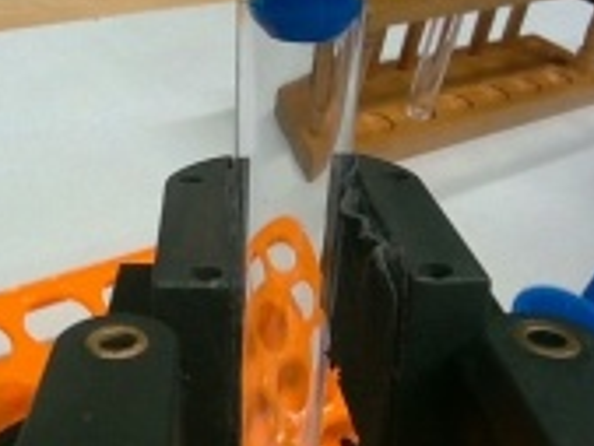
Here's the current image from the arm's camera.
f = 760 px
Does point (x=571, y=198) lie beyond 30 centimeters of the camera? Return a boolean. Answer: true
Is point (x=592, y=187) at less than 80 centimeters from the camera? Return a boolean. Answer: true
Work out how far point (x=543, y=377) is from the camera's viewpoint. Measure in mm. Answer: 69 millimeters
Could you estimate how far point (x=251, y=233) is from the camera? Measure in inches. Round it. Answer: 3 inches
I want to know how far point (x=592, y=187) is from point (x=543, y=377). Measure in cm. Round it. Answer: 36 centimeters
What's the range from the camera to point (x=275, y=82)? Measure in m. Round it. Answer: 0.07 meters
